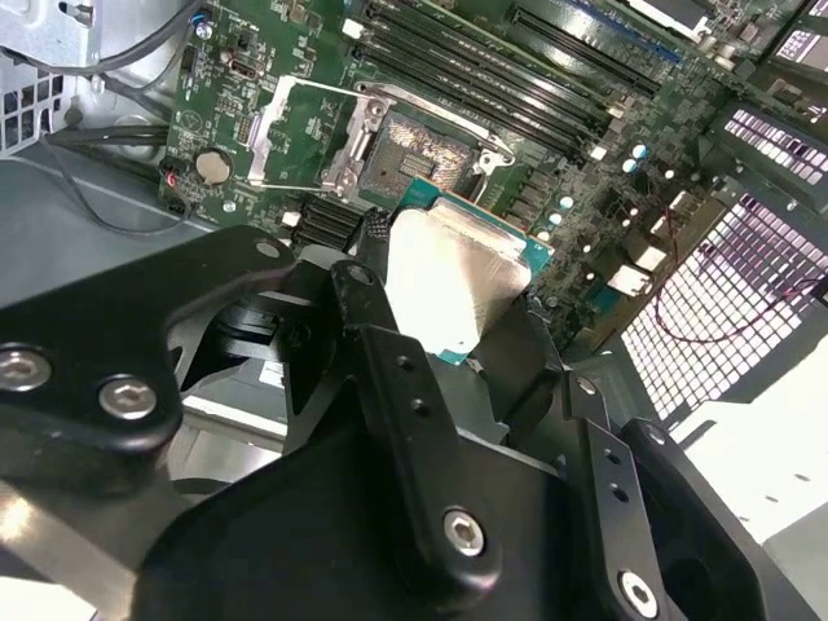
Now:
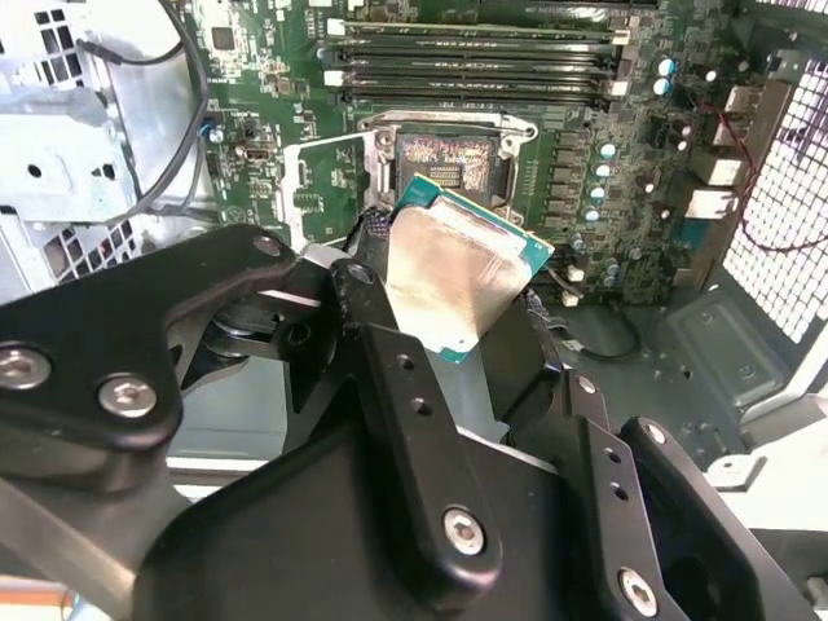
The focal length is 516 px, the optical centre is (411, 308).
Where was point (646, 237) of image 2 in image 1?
[565, 290]
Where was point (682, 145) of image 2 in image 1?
[626, 222]
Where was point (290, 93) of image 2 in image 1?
[300, 24]
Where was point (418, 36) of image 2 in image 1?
[446, 27]
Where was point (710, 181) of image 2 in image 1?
[637, 262]
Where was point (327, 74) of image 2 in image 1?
[348, 22]
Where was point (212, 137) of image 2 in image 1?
[199, 31]
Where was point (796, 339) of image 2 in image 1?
[662, 416]
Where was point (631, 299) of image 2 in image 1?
hidden
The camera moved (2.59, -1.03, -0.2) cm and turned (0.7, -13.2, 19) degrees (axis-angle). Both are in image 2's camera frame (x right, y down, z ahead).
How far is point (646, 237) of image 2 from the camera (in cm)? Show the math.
Match in image 1: (565, 290)
Lens distortion: small
Corrected for the turn = (565, 290) rotated by (-0.7, 13.2, -19) degrees = (689, 220)
Shift in x = 689 - 646 = 43 px
Pixels from centre = 689 - 411 = 278 px
Depth = (focal length · move right - pixels from centre · move ahead) / shift = (516 · 2.59 - 278 · (-0.2)) / 43 = (1336.44 - (-55.6)) / 43 = 1392.04 / 43 = 32.4 cm
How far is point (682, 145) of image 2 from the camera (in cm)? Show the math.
Match in image 1: (626, 222)
Lens distortion: small
Corrected for the turn = (626, 222) rotated by (-0.7, 13.2, -19) degrees = (733, 123)
Shift in x = 733 - 682 = 51 px
Pixels from centre = 733 - 411 = 322 px
Depth = (focal length · move right - pixels from centre · move ahead) / shift = (516 · 2.59 - 322 · (-0.2)) / 51 = (1336.44 - (-64.4)) / 51 = 1400.84 / 51 = 27.5 cm
